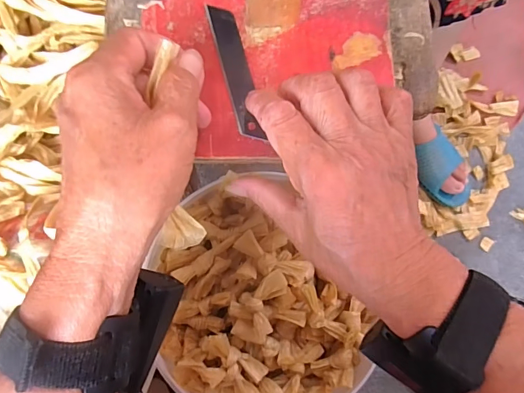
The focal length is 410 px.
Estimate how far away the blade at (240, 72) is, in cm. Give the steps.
Edge pixels: (218, 7), (255, 138)
Actual size ~ 8.9 cm
Size in the image = sqrt((255 - 218)**2 + (138 - 7)**2) = 136 px
Distance = focal length * actual size / size in the image = 410 * 8.9 / 136 = 26.8 cm
